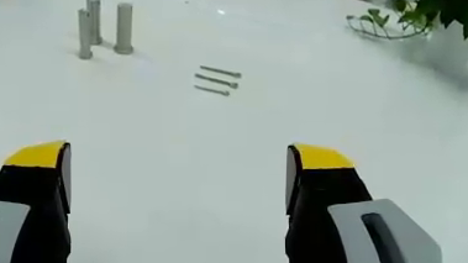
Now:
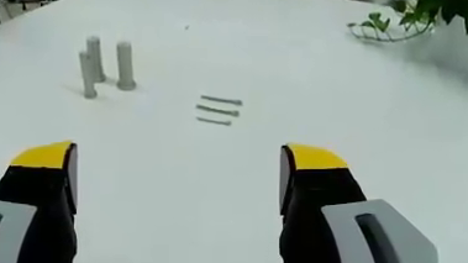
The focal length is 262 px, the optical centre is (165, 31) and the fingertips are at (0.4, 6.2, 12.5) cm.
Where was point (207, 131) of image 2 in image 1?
[205, 102]
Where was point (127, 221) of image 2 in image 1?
[121, 189]
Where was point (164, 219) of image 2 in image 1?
[160, 188]
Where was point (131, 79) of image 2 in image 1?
[129, 44]
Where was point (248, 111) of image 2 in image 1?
[246, 85]
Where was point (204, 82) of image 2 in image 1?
[203, 54]
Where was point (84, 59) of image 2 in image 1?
[83, 17]
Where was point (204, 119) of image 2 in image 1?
[202, 87]
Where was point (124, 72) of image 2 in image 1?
[122, 35]
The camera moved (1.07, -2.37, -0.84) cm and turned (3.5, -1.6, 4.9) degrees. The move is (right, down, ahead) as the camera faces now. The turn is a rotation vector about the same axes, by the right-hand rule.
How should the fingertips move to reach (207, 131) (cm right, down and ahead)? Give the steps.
Match in image 1: (205, 102)
Lens distortion: too large to triangulate
Estimated depth ≈ 26.7 cm
Right of the camera ≈ 4.5 cm
Down from the camera ≈ 10.9 cm
Offset = (right, down, depth) - fingertips = (4.5, 10.9, 26.7) - (0.4, 6.2, 12.5) = (4.1, 4.7, 14.2) cm
Would closing now pinch that exact spot? no
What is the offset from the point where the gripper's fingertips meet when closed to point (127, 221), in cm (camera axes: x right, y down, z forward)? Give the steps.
Match in image 1: (121, 189)
Lens distortion: too large to triangulate
Estimated depth ≈ 16.2 cm
Right of the camera ≈ -3.0 cm
Down from the camera ≈ 14.7 cm
Offset = (right, down, depth) - fingertips = (-3.0, 14.7, 16.2) - (0.4, 6.2, 12.5) = (-3.4, 8.5, 3.7) cm
Would closing now pinch that exact spot? no
